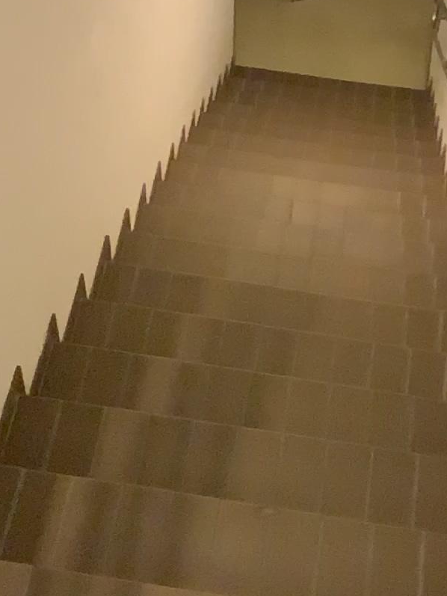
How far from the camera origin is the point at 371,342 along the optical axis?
11.3 ft

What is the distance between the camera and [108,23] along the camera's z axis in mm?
3336

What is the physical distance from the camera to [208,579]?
230cm

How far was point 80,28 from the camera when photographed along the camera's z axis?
2.99 m

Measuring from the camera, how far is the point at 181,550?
2.37m

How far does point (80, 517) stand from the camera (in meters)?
2.43

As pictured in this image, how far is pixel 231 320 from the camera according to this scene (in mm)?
3486

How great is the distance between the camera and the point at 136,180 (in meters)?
4.18
